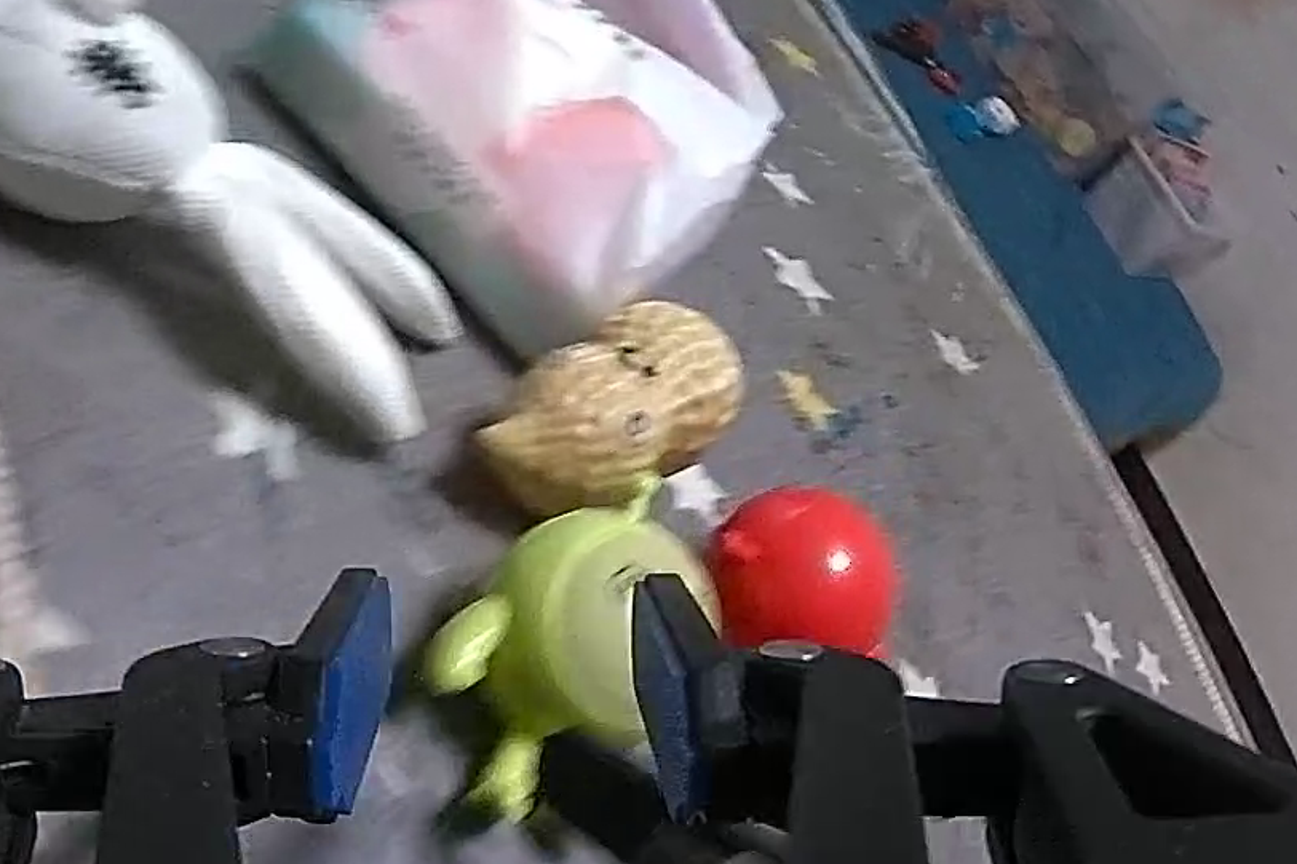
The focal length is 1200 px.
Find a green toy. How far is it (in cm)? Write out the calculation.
Location: (548, 641)
Edge pixels: (506, 556), (629, 744)
Apparent size = √((629 − 506)² + (744 − 556)²) = 225 px
Actual size ≈ 4.4 cm
Depth = focal length × actual size ÷ apparent size = 1200 × 4.4 ÷ 225 = 23.5 cm
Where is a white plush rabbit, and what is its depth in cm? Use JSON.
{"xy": [59, 93], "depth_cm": 22.5}
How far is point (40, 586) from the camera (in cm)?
20.8
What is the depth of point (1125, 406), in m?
1.481
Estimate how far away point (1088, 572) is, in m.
0.425
